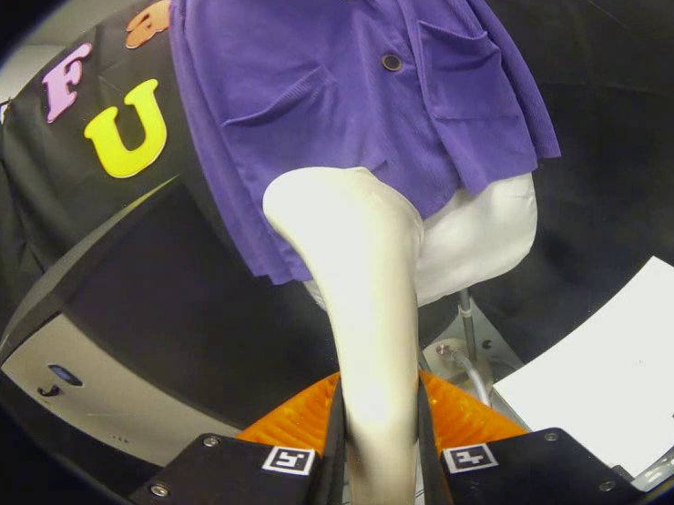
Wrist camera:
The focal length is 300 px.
The difference in camera distance, the white body form at (483, 237) minus the big box-shaped machine at (149, 310), is 11 centimeters.
Measured in 3D, the distance from the spot at pixel (343, 165) to the purple shirt at (342, 83) is 10 centimeters.
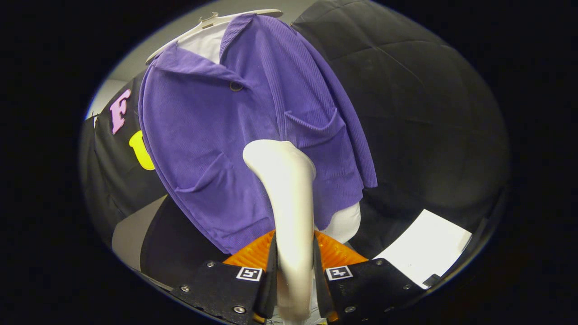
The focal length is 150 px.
The difference in camera distance, the white mannequin torso at (345, 223) minus the white garment steamer at (287, 198), is 18 centimeters.
Measured in 3D, the distance from the purple corduroy jacket at (234, 131) to the white mannequin torso at (345, 223) is 30 centimeters.
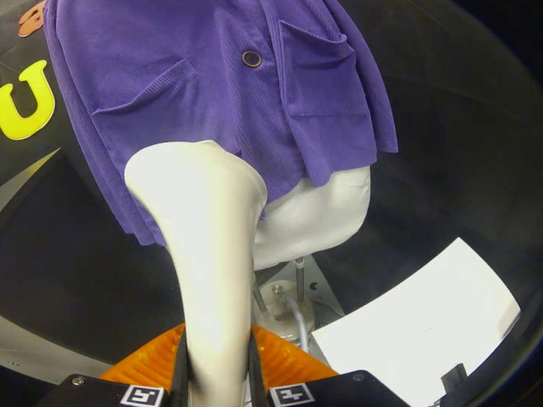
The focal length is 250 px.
The difference in camera distance, the purple short-sleeved shirt at (208, 70) minus the cream garment steamer at (208, 258), is 11 centimeters.
Measured in 3D, the distance from the purple short-sleeved shirt at (208, 70) to the spot at pixel (271, 147) is 12 centimeters.
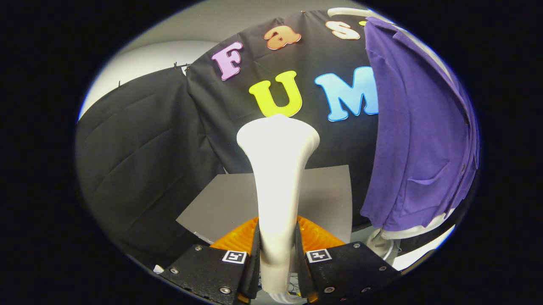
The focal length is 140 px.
The difference in camera distance, the grey board at (326, 199) minus the spot at pixel (289, 227), is 16 centimeters.
Measured in 3D, the distance from the grey board at (326, 199) to the white garment steamer at (276, 178) is 20 centimeters.
